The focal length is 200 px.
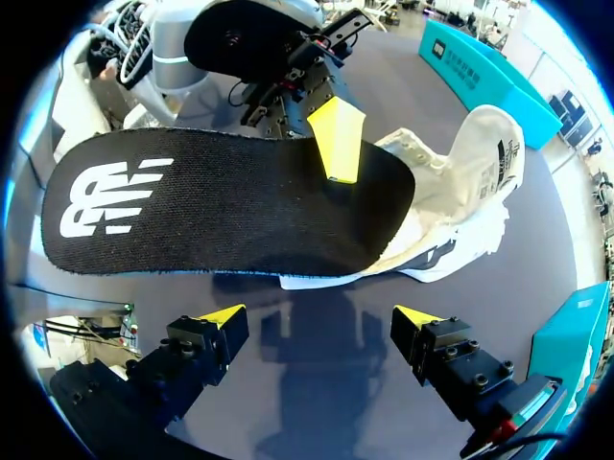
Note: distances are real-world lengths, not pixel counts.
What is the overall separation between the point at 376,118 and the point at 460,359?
0.323m

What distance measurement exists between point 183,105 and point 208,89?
0.070 meters

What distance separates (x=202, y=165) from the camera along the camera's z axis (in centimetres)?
6.0

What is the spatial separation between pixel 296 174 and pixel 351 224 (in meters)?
0.037

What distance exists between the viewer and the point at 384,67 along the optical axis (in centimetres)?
32.8

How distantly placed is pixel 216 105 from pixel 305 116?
35.2 cm

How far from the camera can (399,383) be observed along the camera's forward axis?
17.1cm

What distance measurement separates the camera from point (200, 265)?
0.188 feet

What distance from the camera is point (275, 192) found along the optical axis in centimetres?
7.7

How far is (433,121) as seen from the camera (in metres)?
0.273

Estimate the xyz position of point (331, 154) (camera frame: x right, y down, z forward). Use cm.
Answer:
(0.5, -3.6, 8.4)

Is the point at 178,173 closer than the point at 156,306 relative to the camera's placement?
Yes

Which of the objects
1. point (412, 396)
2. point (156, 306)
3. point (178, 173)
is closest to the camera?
point (178, 173)

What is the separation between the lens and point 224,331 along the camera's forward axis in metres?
0.076

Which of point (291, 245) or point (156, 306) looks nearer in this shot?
point (291, 245)

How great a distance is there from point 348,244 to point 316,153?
4.7 cm

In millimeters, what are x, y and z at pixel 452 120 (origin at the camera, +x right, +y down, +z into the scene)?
(250, -220, 276)

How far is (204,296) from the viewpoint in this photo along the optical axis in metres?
0.205

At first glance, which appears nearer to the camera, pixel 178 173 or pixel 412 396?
pixel 178 173

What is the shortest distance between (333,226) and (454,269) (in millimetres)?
171

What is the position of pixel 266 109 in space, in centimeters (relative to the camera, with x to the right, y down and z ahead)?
(-4.1, -9.6, 12.8)

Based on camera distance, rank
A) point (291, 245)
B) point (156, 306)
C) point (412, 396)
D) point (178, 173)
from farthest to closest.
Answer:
point (156, 306), point (412, 396), point (291, 245), point (178, 173)

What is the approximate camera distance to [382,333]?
0.190 meters
